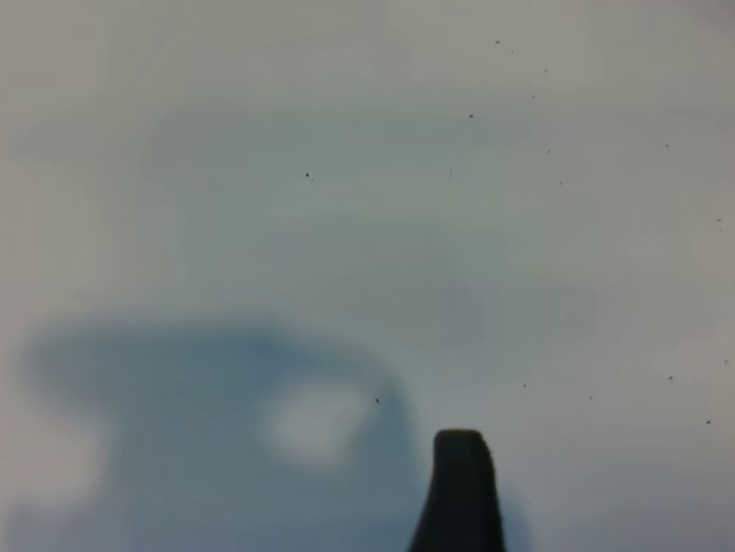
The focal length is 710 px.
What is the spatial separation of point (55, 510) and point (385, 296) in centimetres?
16.0

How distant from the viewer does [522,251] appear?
31.8 centimetres

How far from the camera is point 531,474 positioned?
300mm

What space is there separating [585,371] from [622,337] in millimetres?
23

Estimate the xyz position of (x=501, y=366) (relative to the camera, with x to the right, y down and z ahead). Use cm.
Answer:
(5.8, 3.9, 30.7)

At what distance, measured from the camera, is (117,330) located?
0.31 meters

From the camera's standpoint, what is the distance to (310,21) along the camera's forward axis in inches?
13.67

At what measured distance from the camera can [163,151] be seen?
1.078 ft

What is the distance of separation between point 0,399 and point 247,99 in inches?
6.68

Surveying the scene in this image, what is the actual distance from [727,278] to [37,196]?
0.31 meters

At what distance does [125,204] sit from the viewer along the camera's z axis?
1.055ft

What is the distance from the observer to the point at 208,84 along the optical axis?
33.7cm

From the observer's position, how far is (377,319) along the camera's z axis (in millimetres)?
310

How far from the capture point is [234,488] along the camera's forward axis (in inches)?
11.64

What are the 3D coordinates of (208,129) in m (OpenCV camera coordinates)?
(-0.075, -0.069, 0.331)

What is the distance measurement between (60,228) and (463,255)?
0.18 m

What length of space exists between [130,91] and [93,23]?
43 mm

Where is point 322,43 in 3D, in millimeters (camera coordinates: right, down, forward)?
(-22, -115, 344)
